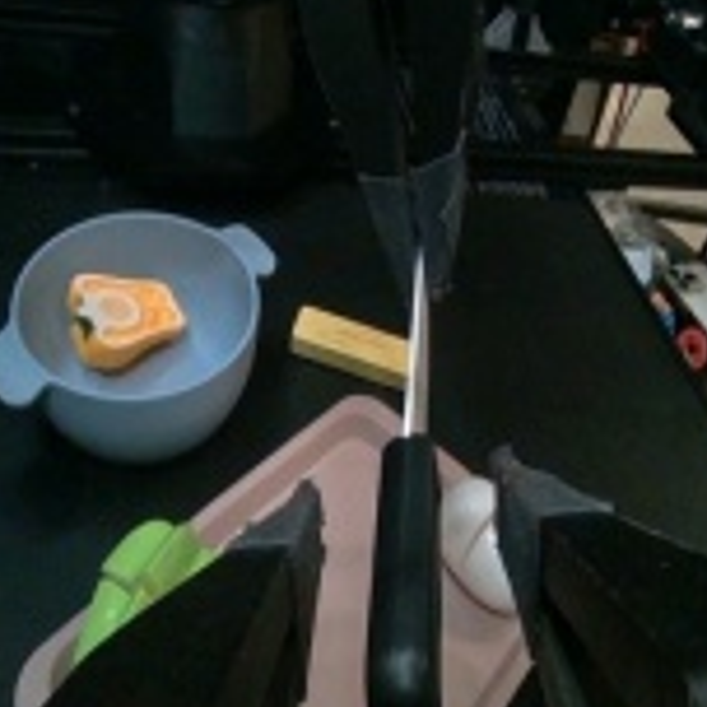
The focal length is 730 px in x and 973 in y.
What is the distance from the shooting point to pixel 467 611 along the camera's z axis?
0.342 meters

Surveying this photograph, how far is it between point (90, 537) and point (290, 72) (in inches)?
12.49

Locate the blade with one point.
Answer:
[420, 369]

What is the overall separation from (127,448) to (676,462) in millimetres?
317

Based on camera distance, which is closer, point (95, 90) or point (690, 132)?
point (95, 90)

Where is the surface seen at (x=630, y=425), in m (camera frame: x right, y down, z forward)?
(0.175, 0.034, 0.450)

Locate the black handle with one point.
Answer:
(402,593)

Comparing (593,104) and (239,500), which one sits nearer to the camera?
(239,500)

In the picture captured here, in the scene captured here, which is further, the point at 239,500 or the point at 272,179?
the point at 272,179

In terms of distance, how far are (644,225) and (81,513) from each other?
775 mm

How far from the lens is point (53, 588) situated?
0.328 m

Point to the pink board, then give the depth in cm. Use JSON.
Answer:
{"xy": [337, 611], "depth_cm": 33.7}

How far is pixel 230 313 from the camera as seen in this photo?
1.353ft

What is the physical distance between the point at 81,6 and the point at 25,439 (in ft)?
1.210

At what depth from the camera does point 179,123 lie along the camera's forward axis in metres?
0.532

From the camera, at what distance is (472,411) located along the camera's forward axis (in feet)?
1.428

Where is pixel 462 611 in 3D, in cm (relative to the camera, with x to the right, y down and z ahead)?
(5.2, 9.2, 34.2)

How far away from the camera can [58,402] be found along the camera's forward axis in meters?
0.340

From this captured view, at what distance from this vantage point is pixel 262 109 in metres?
0.542

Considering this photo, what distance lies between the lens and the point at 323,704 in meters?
0.308
